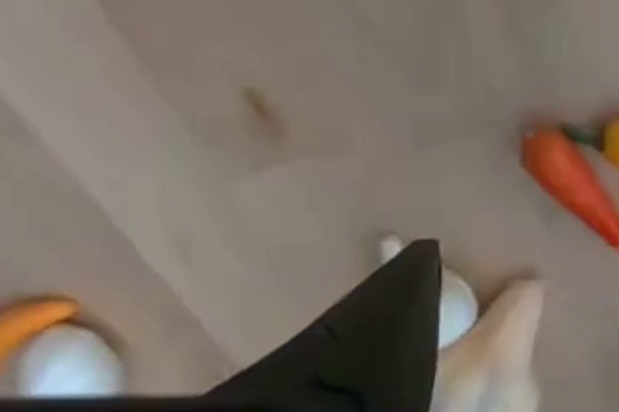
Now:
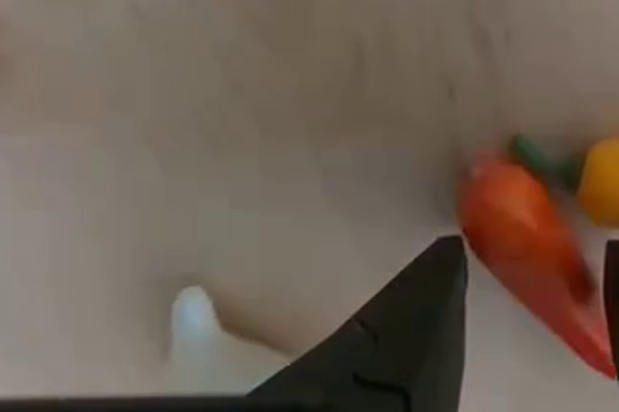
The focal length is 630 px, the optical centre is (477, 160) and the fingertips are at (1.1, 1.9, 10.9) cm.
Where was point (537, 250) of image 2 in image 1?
[577, 181]
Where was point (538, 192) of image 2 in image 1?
[581, 152]
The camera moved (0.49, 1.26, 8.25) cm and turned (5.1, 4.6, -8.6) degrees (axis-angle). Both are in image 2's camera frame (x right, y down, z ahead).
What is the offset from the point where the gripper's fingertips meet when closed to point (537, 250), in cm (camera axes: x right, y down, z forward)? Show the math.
Same point in image 1: (577, 181)
Lens distortion: small, but there's too little parallax to triangulate reliably
Depth by eye ≈ 10.3 cm
Right of the camera = (x − centre x) × depth ÷ focal length = (537 − 477) × 10.3 ÷ 630 = 1.0 cm
Down from the camera = (y − centre y) × depth ÷ focal length = (250 − 160) × 10.3 ÷ 630 = 1.5 cm
Offset = (right, down, depth) − fingertips = (1.0, 1.5, 10.3) − (1.1, 1.9, 10.9) = (-0.1, -0.4, -0.6) cm
Between the fingers? yes
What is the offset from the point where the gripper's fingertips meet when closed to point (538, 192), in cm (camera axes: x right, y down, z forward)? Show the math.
Same point in image 1: (581, 152)
Lens distortion: small
Corrected for the turn = (581, 152) rotated by (-5.1, -4.6, 8.6) degrees = (526, 220)
Disparity in y = 220 − 192 = 28 px
Pixels from centre = 220 − 160 = 60 px
Depth = (focal length × move down − pixels from centre × move ahead) ÷ disparity = (630 × 1.26 − 60 × 8.25) ÷ 28 = (793.8 − 495) ÷ 28 = 298.8 ÷ 28 = 10.7 cm
Right of the camera = (x − centre x) × depth ÷ focal length = (538 − 477) × 10.7 ÷ 630 = 1.0 cm
Down from the camera = (y − centre y) × depth ÷ focal length = (192 − 160) × 10.7 ÷ 630 = 0.5 cm
Offset = (right, down, depth) − fingertips = (1.0, 0.5, 10.7) − (1.1, 1.9, 10.9) = (-0.1, -1.4, -0.2) cm
Between the fingers? maybe
